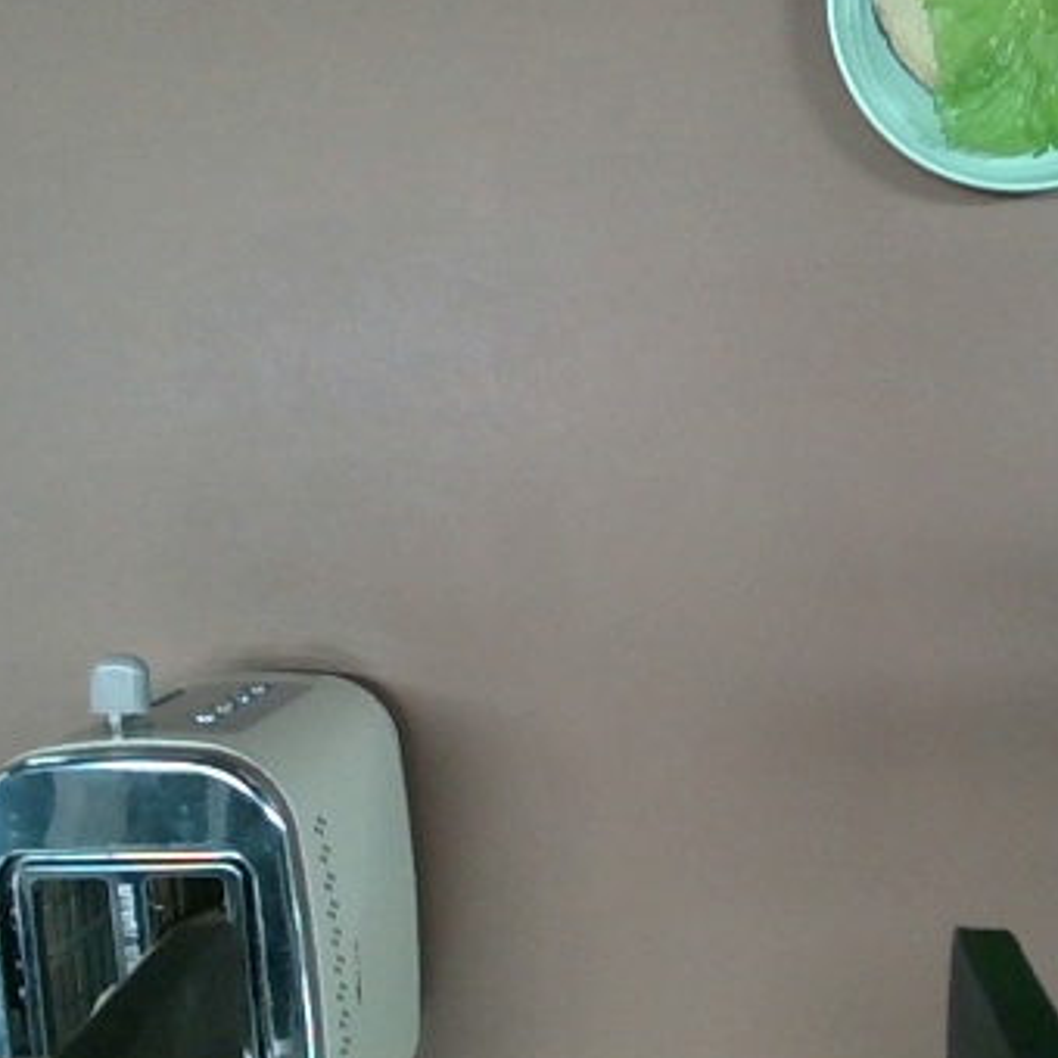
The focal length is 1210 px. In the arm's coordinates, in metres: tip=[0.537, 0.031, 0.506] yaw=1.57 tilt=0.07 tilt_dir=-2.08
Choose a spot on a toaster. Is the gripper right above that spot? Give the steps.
Toaster: pixel (241, 795)
Spot straight below the gripper: (706, 606)
Gap right in the image: about -0.195 m
Gap up in the image: about -0.060 m
Image right, in the arm's axes = (cos(yaw), sin(yaw)) = (cos(1.57), sin(1.57)) = (0.001, 1.000)
Image up, in the arm's axes = (-sin(yaw), cos(yaw)) = (-1.000, 0.001)
Move = gap right * image right + gap up * image up = -0.195 * (0.001, 1.000) + (-0.060) * (-1.000, 0.001) = (0.060, -0.195) m
Target = tip + move = (0.537, 0.031) + (0.060, -0.195) = (0.597, -0.164) m
Length of the move = sqrt(0.060^2 + (-0.195)^2) = 0.204 m
Lined up (within 0.02 m)? 0.204 >= 0.02, so no
